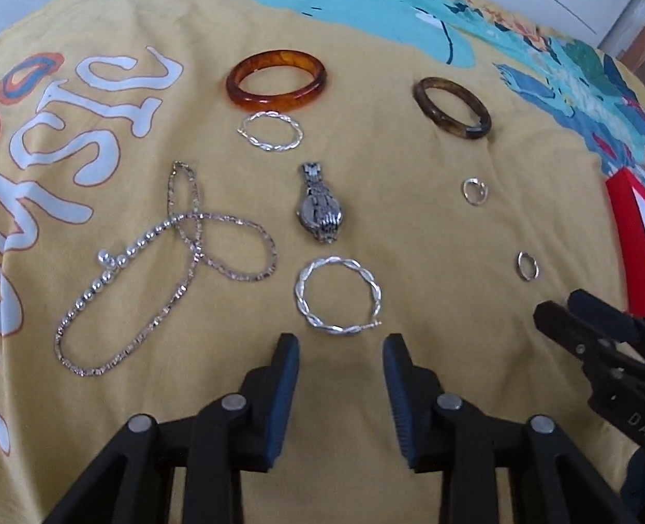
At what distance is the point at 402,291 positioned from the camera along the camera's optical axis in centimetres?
15.1

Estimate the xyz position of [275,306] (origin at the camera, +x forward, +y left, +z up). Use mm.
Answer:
(134, 20, -19)

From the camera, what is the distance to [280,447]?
76 mm

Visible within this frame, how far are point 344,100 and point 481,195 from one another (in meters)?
0.120

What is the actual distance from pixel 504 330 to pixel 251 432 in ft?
0.467

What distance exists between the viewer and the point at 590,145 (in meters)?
0.305

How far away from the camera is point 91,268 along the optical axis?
0.117 metres

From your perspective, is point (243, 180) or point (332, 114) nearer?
point (243, 180)

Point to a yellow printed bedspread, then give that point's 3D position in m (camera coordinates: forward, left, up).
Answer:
[397, 232], at (0.168, -0.040, 0.016)

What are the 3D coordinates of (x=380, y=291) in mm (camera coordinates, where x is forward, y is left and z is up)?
(149, -28, -14)

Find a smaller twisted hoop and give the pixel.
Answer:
(271,131)

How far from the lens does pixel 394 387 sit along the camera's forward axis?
9.2cm

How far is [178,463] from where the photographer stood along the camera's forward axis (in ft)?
0.219

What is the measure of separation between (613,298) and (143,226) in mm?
340

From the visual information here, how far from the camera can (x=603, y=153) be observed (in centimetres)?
32.1

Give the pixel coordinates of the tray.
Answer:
[623, 210]

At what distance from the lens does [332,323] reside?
0.447ft

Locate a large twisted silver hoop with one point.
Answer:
(338, 296)

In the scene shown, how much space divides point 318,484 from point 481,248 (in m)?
0.155

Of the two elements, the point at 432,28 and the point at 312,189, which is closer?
the point at 312,189

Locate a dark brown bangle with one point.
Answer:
(452,107)

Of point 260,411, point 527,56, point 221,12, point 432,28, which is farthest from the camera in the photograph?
point 527,56

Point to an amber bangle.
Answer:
(275,81)
